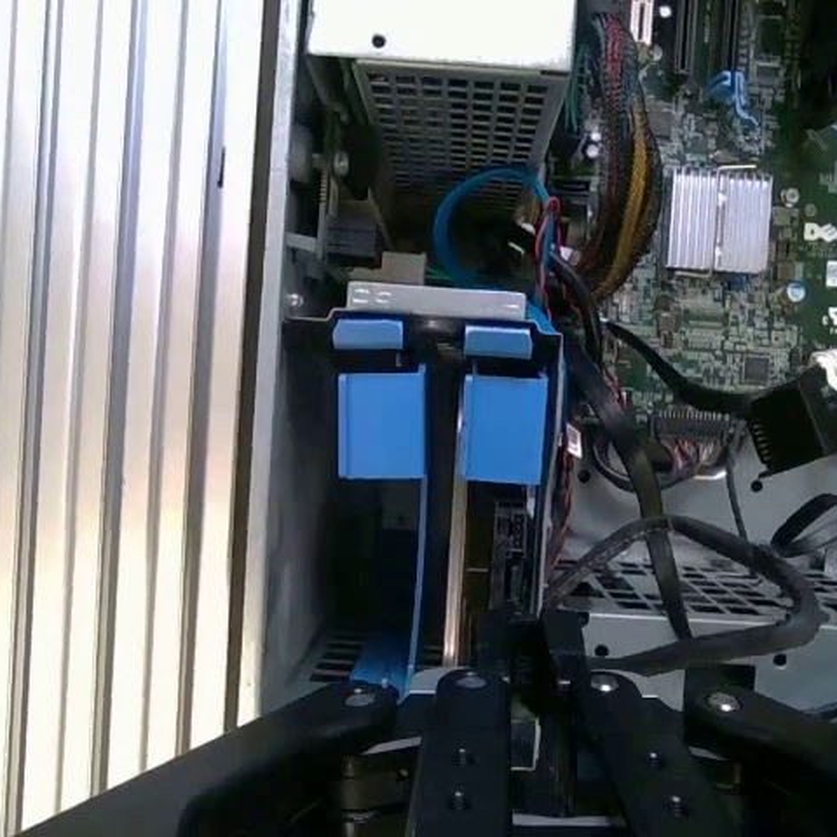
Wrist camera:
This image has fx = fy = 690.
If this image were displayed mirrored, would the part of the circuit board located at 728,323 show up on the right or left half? left
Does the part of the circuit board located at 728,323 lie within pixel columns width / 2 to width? yes
